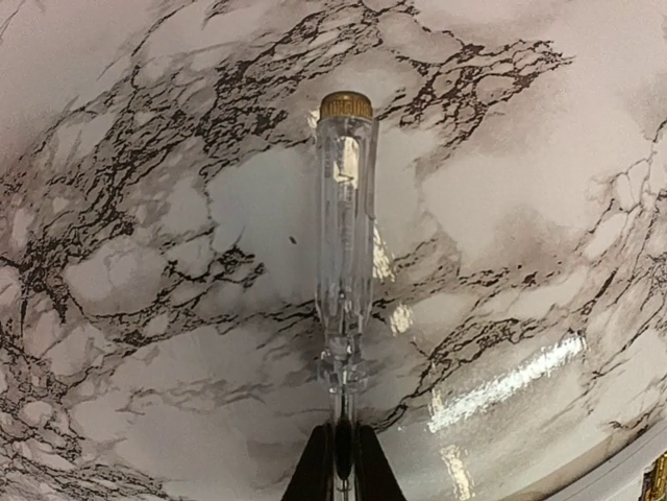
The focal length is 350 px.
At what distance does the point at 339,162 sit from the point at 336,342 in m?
0.05

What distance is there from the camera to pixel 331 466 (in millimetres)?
76

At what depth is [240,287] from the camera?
9.3 cm

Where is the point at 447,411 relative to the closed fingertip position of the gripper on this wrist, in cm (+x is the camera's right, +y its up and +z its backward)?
(3.1, 0.7, -0.2)

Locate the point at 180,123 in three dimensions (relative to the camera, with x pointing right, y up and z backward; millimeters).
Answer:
(-46, 39, -90)

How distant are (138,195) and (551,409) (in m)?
0.15

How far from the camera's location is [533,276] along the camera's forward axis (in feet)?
0.31

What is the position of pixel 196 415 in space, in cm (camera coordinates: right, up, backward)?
(-4.4, -4.8, -9.5)

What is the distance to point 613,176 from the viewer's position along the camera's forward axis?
9.2 cm

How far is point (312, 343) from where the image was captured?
9.4 cm

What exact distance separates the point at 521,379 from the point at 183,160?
0.394 ft

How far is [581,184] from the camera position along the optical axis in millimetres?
92

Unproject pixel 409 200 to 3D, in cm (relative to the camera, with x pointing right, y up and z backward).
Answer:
(1.8, 1.5, -9.2)

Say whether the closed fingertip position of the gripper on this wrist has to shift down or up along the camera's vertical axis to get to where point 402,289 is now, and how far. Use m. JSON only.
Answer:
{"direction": "up", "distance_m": 0.045}

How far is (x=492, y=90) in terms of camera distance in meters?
0.09

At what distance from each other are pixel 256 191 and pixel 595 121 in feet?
0.37

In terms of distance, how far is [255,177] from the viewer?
0.09 meters

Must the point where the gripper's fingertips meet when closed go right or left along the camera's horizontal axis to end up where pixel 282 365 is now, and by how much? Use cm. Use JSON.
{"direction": "left", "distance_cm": 1.7}

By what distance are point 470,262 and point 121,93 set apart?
4.66 inches

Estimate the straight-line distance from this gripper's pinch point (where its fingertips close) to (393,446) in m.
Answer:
0.02

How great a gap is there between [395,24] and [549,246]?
81 millimetres

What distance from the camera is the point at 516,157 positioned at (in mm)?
92
